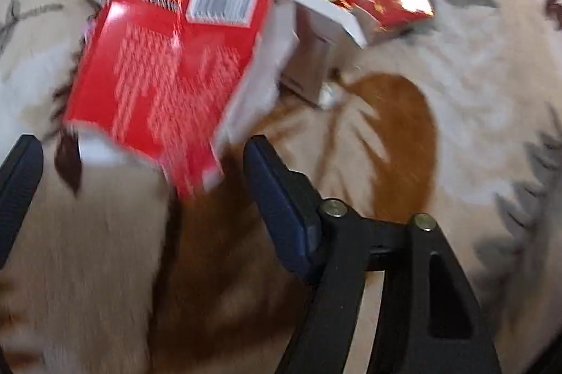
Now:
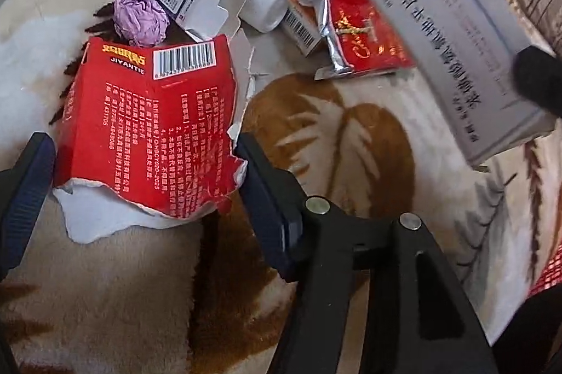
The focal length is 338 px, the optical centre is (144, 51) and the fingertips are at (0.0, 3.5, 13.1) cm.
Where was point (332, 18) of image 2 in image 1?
out of view
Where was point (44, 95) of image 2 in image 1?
[33, 121]
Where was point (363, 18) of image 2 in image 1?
out of view
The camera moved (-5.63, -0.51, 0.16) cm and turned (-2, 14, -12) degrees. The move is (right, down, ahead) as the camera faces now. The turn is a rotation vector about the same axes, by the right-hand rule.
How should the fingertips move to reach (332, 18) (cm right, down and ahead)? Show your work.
Same point in image 1: out of view, so can't triangulate
Estimated depth ≈ 16.8 cm
Right of the camera ≈ 10.6 cm
Down from the camera ≈ -1.8 cm
From the fingertips = (right, down, depth) − fingertips = (10.6, -1.8, 16.8) − (0.0, 3.5, 13.1) = (10.6, -5.3, 3.7) cm
Is that point where the fingertips would close? no
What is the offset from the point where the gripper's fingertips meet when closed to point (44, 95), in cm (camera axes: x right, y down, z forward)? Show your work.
Same point in image 1: (33, 121)
Lens distortion: small
Without the rotation = (33, 121) rotated by (2, -14, 12) degrees = (-80, 80)
Parallax in x = -80 − 44 = -124 px
Pixels from centre = -80 − 144 = -224 px
Depth = (focal length × move right − pixels from centre × move ahead) ÷ parallax = (338 × (-5.63) − (-224) × 0.16) ÷ (-124) = (-1902.94 − (-35.84)) ÷ (-124) = -1867.1 ÷ (-124) = 15.1 cm
Right of the camera ≈ -4.6 cm
Down from the camera ≈ 2.0 cm
From the fingertips = (right, down, depth) − fingertips = (-4.6, 2.0, 15.1) − (0.0, 3.5, 13.1) = (-4.6, -1.5, 2.0) cm
Is that point where the fingertips would close? no
